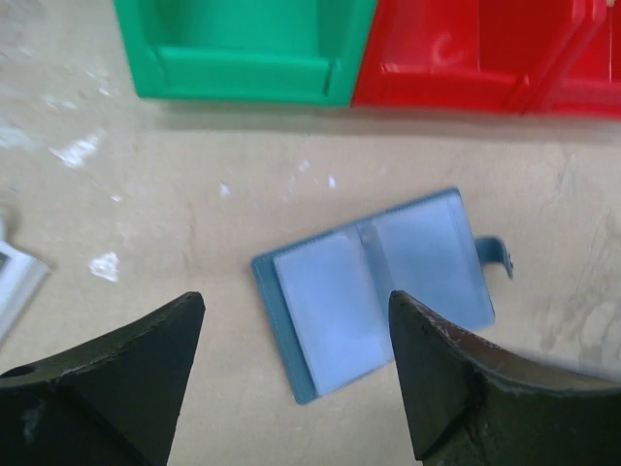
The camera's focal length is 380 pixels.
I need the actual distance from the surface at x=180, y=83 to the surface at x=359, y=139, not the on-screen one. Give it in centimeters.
approx. 11.9 centimeters
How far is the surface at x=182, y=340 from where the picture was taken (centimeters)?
approx. 12.4 centimeters
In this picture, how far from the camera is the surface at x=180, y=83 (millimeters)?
approx. 201 millimeters
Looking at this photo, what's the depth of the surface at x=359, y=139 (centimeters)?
approx. 26.0 centimeters
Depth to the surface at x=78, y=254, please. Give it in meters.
approx. 0.224 meters
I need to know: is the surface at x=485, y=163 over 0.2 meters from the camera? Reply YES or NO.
YES
